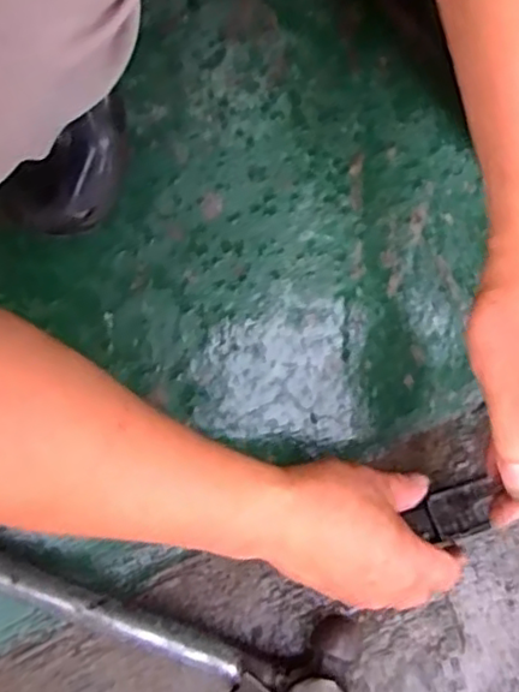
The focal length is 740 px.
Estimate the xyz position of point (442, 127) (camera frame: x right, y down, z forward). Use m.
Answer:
(0.139, -0.167, 0.555)

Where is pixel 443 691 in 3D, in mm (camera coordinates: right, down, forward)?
(121, 226, 492)

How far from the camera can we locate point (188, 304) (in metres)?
0.536

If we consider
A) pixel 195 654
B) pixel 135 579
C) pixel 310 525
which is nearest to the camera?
pixel 310 525

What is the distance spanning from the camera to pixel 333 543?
39.9 cm

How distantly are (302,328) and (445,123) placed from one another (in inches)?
7.56

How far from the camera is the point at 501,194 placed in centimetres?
34.9

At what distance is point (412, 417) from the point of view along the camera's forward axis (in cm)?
54.3

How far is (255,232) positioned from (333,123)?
105 millimetres

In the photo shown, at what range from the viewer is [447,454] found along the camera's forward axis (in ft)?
1.773

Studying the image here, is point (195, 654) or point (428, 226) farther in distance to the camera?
point (428, 226)

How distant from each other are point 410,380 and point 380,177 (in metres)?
0.154

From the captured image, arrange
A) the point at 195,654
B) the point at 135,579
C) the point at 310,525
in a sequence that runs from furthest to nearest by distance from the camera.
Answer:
the point at 135,579 > the point at 195,654 > the point at 310,525

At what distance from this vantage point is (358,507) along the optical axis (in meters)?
0.407

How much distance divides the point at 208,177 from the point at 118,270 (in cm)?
9.7

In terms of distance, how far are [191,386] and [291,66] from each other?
256 millimetres

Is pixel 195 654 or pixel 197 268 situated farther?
pixel 197 268

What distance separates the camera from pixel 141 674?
0.506 m

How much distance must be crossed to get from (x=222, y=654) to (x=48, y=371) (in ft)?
0.800

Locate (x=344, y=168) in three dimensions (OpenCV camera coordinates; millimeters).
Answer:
(64, -134, 550)

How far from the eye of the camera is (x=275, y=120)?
1.817ft

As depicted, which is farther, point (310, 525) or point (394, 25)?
point (394, 25)

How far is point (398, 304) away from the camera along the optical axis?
54.7 centimetres
